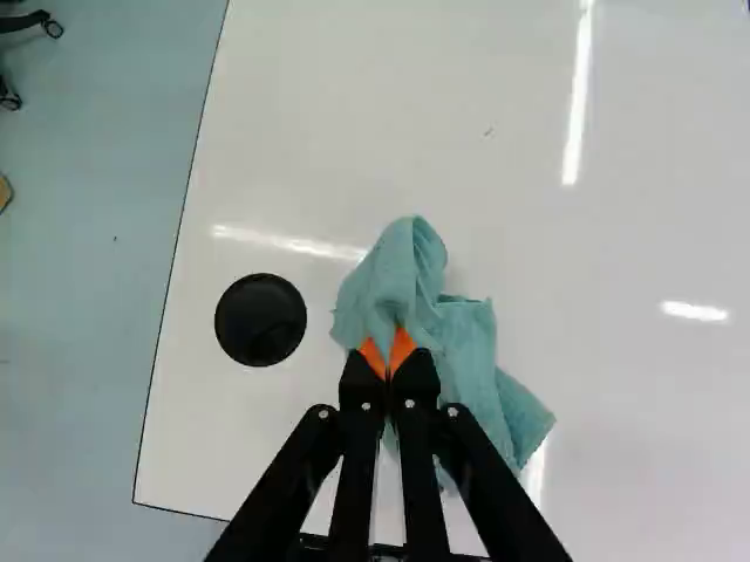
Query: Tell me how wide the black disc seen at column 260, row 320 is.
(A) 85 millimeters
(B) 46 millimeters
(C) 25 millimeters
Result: A
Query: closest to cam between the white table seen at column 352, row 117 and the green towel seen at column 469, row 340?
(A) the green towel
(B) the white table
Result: A
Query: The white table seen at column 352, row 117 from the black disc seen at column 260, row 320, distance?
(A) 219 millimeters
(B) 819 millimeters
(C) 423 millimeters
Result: A
